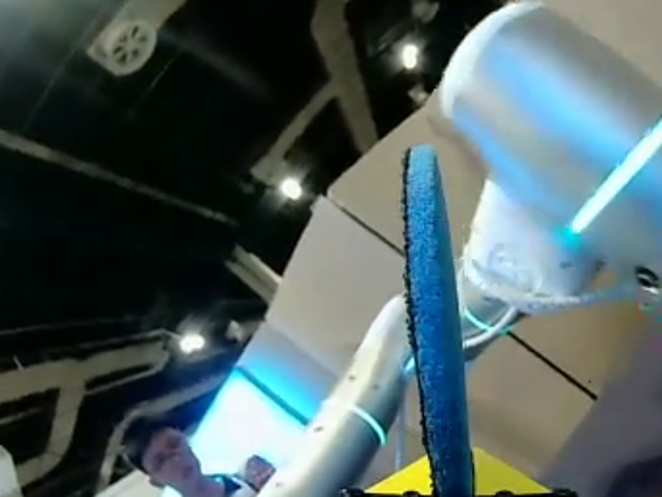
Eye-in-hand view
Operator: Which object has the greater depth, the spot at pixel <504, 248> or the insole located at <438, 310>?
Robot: the spot at pixel <504, 248>
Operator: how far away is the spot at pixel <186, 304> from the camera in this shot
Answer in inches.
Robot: 247.4 inches
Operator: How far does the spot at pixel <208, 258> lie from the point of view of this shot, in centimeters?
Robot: 609.0 centimeters
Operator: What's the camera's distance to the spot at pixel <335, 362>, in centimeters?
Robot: 205.1 centimeters
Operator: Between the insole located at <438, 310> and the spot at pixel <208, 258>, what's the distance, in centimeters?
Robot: 632.0 centimeters
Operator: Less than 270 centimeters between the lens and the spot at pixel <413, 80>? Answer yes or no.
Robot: no
